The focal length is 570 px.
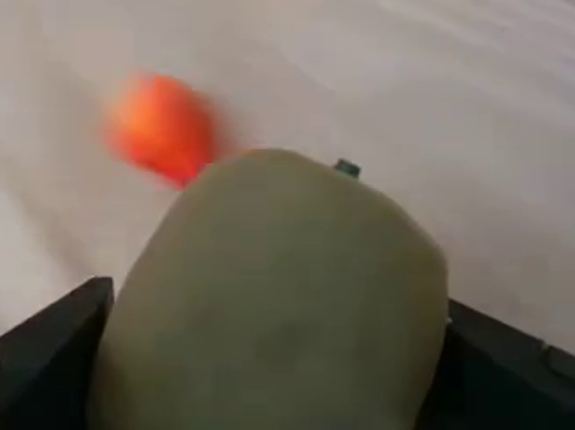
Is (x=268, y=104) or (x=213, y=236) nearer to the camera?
(x=213, y=236)

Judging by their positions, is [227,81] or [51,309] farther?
[227,81]

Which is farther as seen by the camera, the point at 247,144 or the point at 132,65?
the point at 132,65

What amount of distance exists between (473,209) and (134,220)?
0.358 feet

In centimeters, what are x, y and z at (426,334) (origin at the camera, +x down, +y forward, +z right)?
(1.7, 8.4, 1.9)

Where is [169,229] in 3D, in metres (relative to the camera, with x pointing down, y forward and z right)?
(0.002, 0.088, -0.019)

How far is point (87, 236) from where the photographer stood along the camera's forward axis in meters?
0.206

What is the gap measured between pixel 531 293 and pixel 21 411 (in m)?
0.121

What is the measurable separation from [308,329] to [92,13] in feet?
0.584

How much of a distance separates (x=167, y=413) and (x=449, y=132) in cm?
10.7

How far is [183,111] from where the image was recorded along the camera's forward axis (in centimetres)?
16.6

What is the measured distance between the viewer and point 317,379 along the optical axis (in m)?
0.081

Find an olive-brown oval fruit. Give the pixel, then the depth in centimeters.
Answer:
(269, 329), 8.1 centimeters

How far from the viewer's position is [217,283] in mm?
81

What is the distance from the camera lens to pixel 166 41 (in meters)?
0.195

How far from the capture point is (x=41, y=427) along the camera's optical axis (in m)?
0.065

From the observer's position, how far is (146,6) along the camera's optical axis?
19.9 cm

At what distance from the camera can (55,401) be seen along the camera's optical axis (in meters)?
0.069
